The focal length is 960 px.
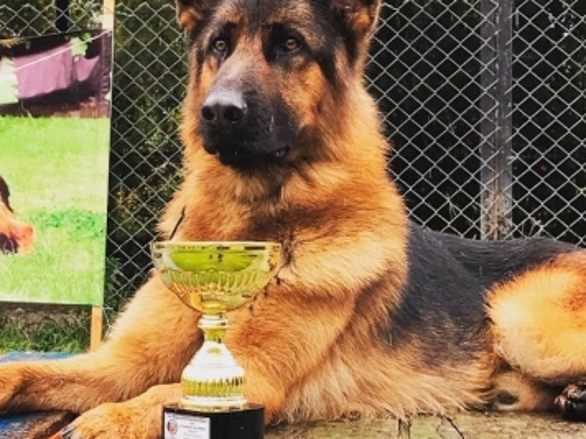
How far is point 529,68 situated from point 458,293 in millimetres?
2956

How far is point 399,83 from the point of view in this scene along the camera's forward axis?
561 centimetres

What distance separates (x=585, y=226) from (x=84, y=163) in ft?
9.55

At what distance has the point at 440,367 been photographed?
250cm

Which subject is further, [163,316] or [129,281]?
[129,281]

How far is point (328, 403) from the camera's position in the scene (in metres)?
2.28

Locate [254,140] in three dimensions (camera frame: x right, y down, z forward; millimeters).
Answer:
(-88, -181, 2211)

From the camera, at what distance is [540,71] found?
5.87 meters

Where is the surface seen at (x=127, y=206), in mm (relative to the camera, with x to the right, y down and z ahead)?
(-1052, -84, 6208)

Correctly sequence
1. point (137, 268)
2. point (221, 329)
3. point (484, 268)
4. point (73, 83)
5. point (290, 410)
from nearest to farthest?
point (221, 329) → point (290, 410) → point (484, 268) → point (73, 83) → point (137, 268)

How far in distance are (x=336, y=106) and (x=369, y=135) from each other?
5.4 inches

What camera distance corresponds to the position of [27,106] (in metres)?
5.15

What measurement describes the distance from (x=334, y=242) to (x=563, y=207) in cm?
347

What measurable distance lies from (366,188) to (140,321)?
2.16 ft

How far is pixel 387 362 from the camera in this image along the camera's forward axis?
2391 millimetres

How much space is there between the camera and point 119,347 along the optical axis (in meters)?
2.28

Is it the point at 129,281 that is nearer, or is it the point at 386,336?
the point at 386,336

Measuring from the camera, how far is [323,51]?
2.45 meters

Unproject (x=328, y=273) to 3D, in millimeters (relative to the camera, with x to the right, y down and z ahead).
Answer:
(82, 126, 2227)

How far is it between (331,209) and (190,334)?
1.54 ft

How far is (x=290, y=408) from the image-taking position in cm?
220

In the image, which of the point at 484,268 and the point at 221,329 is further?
the point at 484,268

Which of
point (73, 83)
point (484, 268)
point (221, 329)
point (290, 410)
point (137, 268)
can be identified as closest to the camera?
point (221, 329)
